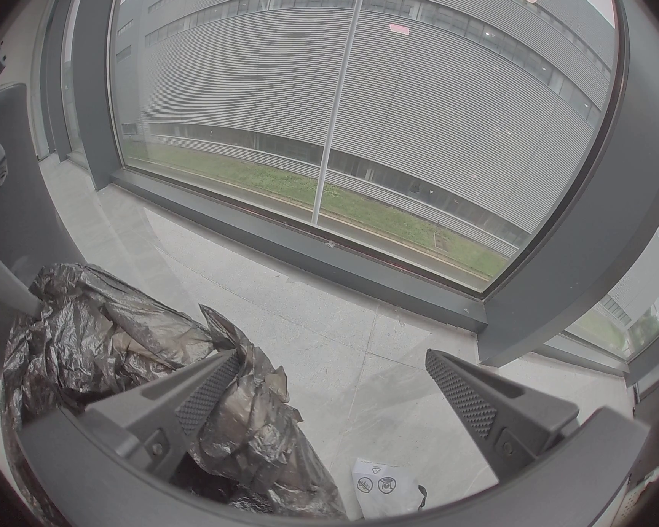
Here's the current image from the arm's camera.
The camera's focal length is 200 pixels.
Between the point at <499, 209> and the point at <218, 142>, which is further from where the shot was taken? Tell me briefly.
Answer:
It would be the point at <218, 142>.
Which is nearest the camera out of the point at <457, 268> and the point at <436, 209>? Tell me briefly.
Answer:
That would be the point at <436, 209>.
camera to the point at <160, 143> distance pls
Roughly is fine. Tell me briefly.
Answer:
Roughly 45 cm from the viewpoint.
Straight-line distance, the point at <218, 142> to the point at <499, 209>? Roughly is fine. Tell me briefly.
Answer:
About 64 cm apart.
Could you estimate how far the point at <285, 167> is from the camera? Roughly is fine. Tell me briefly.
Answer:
The camera is 40 cm from the point at <285, 167>.
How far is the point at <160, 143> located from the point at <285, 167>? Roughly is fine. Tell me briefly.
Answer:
Approximately 49 cm.
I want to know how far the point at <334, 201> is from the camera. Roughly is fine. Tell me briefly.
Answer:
It's 41 cm away.
